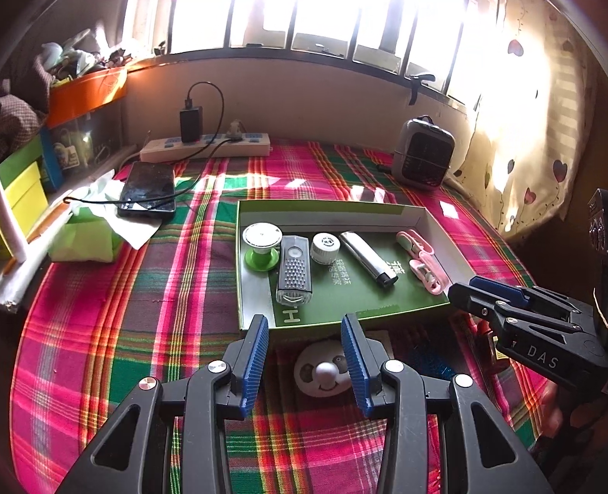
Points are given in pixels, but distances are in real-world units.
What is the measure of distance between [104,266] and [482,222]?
0.631m

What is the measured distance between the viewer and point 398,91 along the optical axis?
46.5 centimetres

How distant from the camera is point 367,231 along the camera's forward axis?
0.960 ft

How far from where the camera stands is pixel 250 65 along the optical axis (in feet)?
1.321

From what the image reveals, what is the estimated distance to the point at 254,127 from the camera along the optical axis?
19.66 inches

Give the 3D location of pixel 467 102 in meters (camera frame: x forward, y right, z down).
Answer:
(0.490, 0.485, -0.439)

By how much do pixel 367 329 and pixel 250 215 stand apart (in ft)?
0.542

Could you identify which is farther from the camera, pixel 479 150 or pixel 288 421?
pixel 479 150

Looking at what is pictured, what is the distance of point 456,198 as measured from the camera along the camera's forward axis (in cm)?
46.5

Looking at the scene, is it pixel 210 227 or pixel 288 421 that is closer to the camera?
pixel 288 421

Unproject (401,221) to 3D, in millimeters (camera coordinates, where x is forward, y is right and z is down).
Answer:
(301, 130, -36)

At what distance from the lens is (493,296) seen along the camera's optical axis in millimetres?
121

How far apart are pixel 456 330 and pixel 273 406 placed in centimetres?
19.0

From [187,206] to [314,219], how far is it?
0.163 meters

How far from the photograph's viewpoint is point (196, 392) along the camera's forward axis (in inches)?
2.40

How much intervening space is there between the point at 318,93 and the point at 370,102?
12.9 centimetres

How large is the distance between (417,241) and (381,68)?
46.2 centimetres

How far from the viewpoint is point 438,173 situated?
1.323 feet

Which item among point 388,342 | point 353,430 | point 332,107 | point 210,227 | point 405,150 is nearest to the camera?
point 353,430

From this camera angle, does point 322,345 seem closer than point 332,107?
Yes

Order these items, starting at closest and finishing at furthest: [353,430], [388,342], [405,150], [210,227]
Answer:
[353,430], [388,342], [210,227], [405,150]

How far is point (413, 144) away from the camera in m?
0.379

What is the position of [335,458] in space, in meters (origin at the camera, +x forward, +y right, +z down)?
(0.109, 0.021, 0.138)
